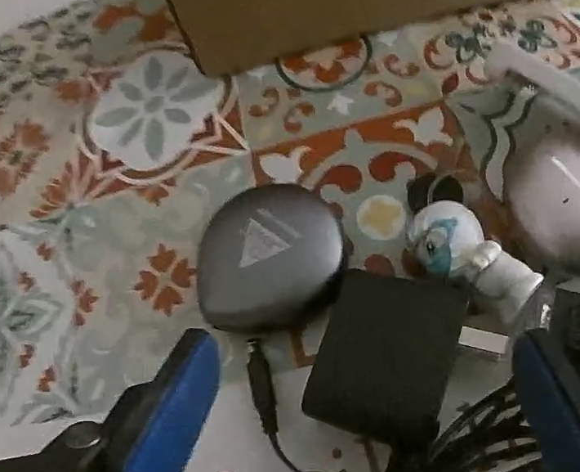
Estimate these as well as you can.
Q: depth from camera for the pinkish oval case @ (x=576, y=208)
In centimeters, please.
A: The camera is 15.5 cm from the pinkish oval case @ (x=576, y=208).
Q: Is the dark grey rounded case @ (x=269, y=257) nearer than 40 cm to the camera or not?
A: yes
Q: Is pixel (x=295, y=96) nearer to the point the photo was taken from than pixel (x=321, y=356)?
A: no
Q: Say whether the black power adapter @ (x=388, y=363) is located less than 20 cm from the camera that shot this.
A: yes
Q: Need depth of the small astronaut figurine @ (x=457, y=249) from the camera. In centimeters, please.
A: It's about 16.2 cm away.
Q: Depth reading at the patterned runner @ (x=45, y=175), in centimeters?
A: The patterned runner @ (x=45, y=175) sits about 24.8 cm away.
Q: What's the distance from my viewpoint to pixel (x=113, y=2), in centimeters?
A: Approximately 31.6 cm.
